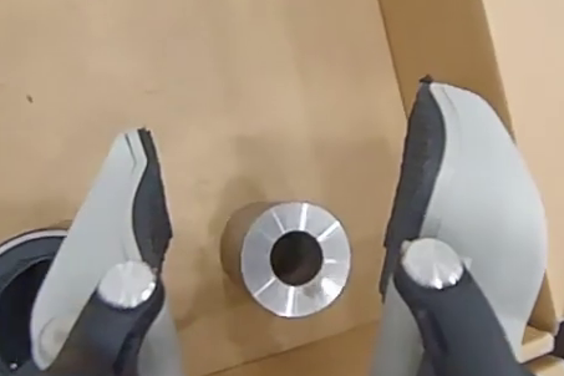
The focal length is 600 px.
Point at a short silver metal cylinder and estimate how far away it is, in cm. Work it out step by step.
Pixel: (290, 259)
Endpoints: (286, 202), (286, 316)
Span in the image = 316 - 202 = 114 px
Physical span: about 3.8 cm
Distance = focal length * physical span / span in the image = 600 * 3.8 / 114 = 20.0 cm
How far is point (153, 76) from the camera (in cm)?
24.0
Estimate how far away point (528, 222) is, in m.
0.101
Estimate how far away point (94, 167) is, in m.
0.233
